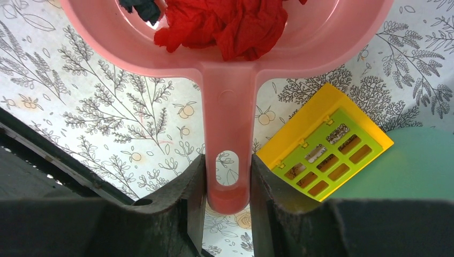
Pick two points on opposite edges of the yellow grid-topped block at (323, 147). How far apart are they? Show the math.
True size ≈ 6.8 cm
Endpoints: (293, 117), (352, 176)
Apparent size = √((352 - 293)² + (176 - 117)²) = 83 px
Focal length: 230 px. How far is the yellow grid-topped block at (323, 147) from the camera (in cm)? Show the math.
Depth = focal length × true size / apparent size = 230 × 6.8 / 83 = 18.8 cm
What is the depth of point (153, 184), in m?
0.23
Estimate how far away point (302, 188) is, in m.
0.20
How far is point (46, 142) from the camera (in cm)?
21.0
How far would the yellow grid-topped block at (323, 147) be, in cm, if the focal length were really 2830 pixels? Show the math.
Depth = focal length × true size / apparent size = 2830 × 6.8 / 83 = 231.9 cm
